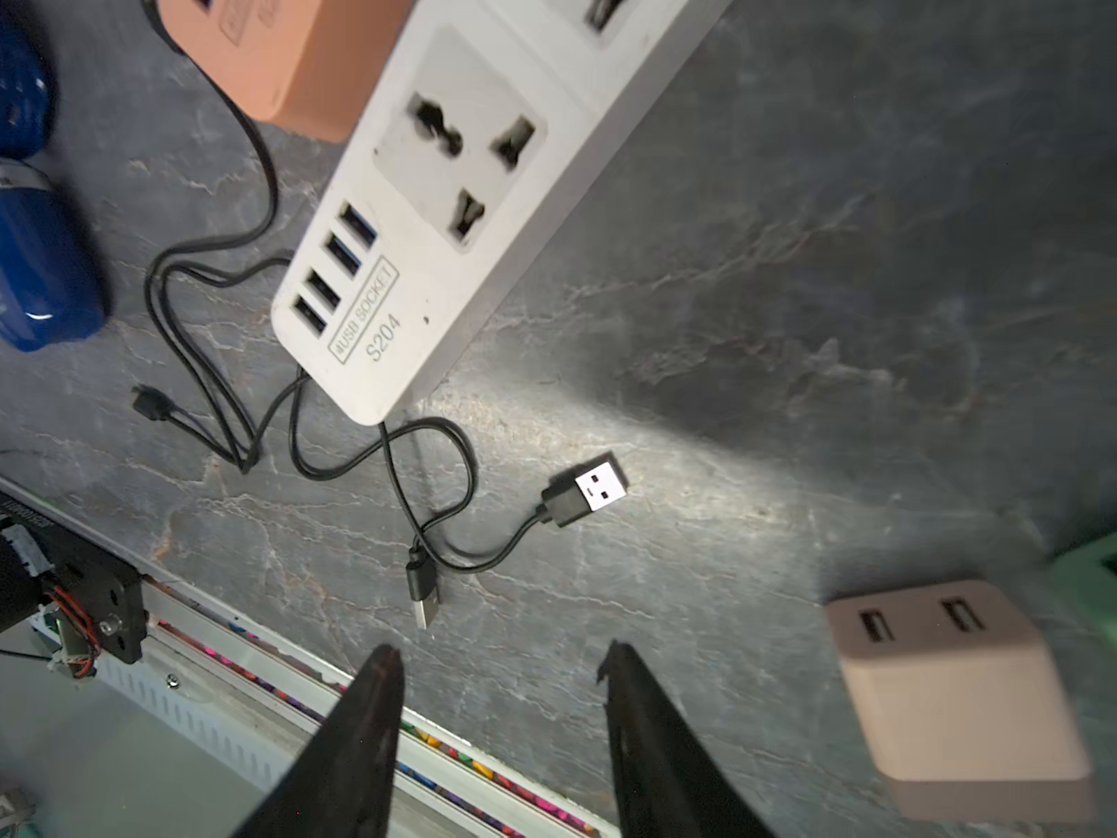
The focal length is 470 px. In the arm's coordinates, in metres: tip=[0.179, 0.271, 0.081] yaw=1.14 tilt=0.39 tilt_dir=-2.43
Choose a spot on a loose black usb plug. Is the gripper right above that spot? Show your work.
Loose black usb plug: at (588, 490)
Spot straight below the gripper: (575, 508)
Offset right in the image ≈ 0.003 m
Offset up in the image ≈ 0.007 m
Image right, in the arm's axes = (cos(yaw), sin(yaw)) = (cos(1.14), sin(1.14)) = (0.418, 0.909)
Image up, in the arm's axes = (-sin(yaw), cos(yaw)) = (-0.909, 0.418)
Move = offset right · image right + offset up · image up = 0.003 · (0.418, 0.909) + 0.007 · (-0.909, 0.418) = (-0.005, 0.006) m
Goal = tip + move = (0.179, 0.271) + (-0.005, 0.006) = (0.174, 0.277) m
Distance to move = √((-0.005)² + 0.006²) = 0.008 m
Lined up (within 0.02 m)? 0.008 < 0.02, so yes
